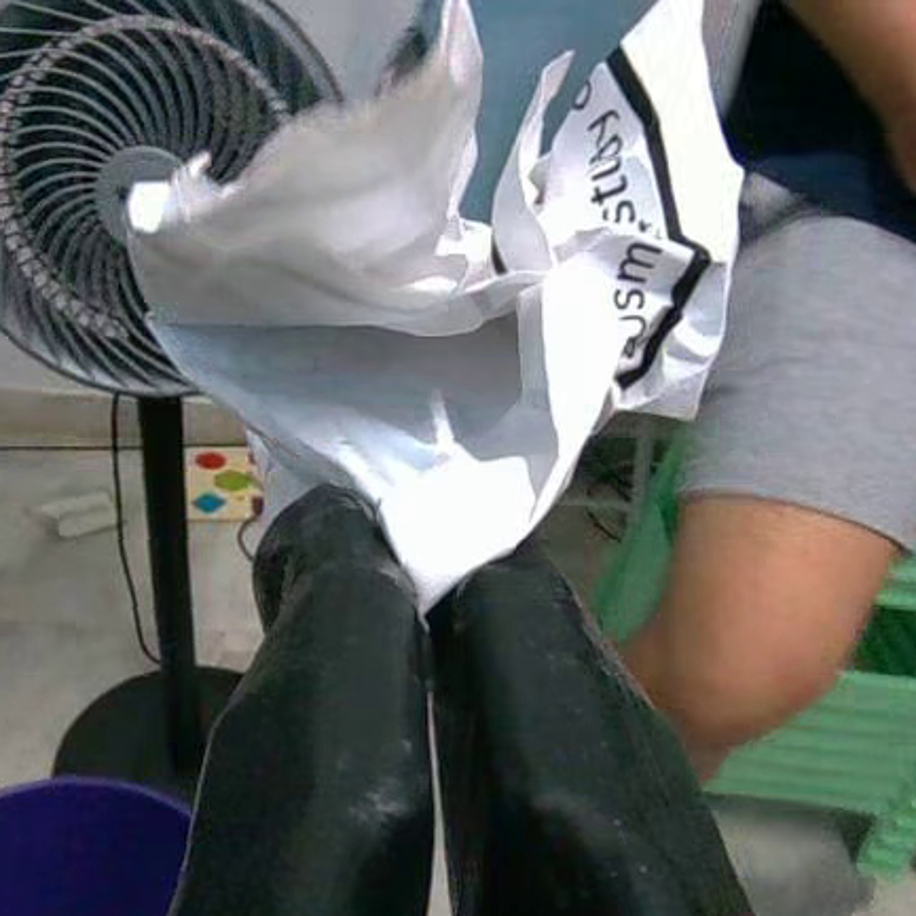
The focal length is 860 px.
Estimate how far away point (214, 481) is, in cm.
138.1
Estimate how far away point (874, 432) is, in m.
0.53
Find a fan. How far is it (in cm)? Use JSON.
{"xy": [66, 102], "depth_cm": 49.3}
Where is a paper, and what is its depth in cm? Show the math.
Location: (405, 369)
Opposite edges: (245, 420), (719, 133)
Span in the image = sqrt((719 - 245)^2 + (420 - 133)^2) = 554 px
Real span ≈ 6.9 cm
Depth = focal length * real span / span in the image = 860 * 6.9 / 554 = 10.7 cm
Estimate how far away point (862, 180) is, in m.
0.58
